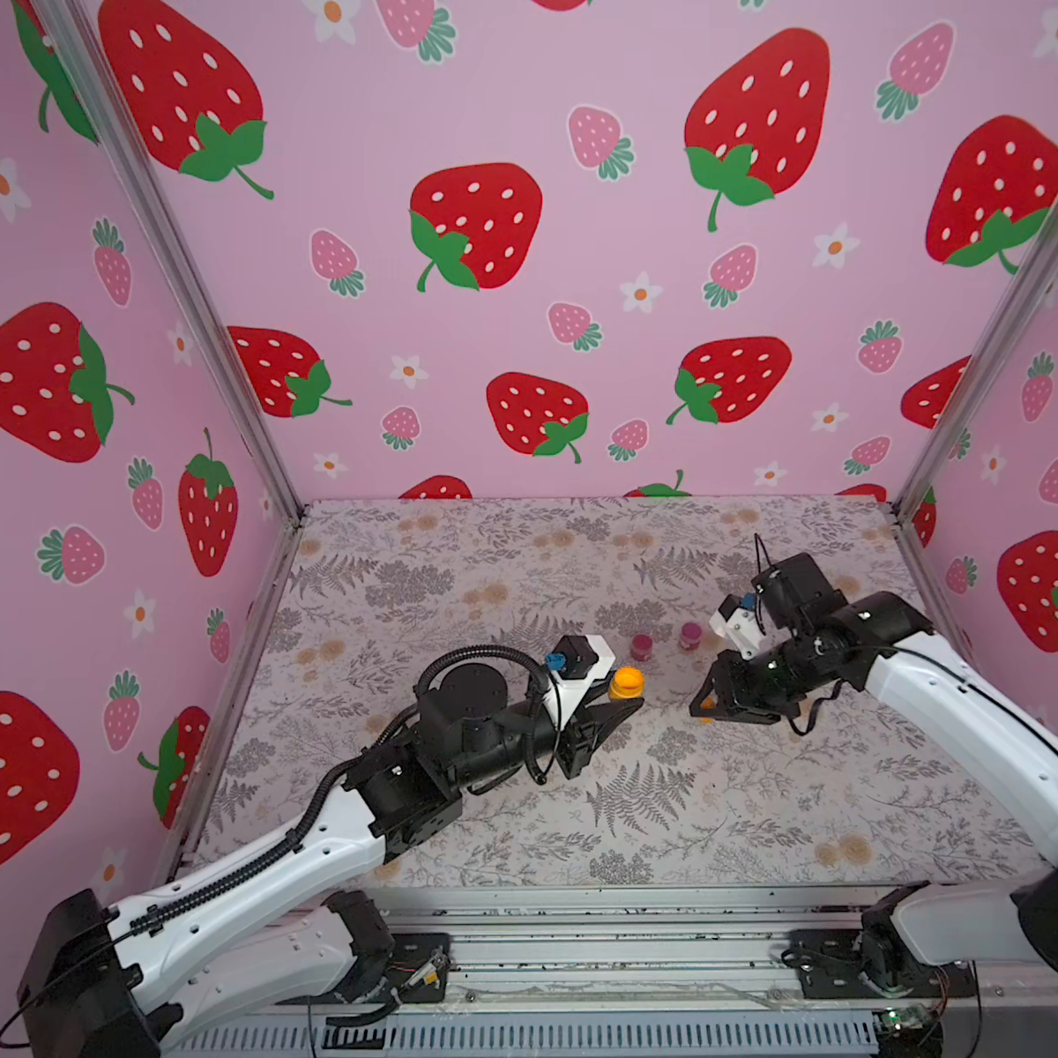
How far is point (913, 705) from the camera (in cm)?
52.3
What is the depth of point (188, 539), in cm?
93.7
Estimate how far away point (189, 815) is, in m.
0.92
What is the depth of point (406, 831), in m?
0.53
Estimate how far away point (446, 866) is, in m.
0.83
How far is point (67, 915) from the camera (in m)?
0.42
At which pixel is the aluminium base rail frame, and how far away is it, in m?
(702, 975), 0.755 m
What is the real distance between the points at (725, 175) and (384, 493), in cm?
78.2
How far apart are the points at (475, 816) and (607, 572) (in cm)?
47.0
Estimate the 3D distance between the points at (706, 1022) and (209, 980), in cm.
52.3
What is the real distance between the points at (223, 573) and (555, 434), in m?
0.59
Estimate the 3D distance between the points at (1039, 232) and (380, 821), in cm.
109.9
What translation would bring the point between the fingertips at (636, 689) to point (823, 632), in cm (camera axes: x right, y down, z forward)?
15.6, -6.9, -9.8
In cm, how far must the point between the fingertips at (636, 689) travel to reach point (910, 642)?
26.0
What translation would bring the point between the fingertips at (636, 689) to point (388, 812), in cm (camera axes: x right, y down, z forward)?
-21.8, 7.3, -14.5
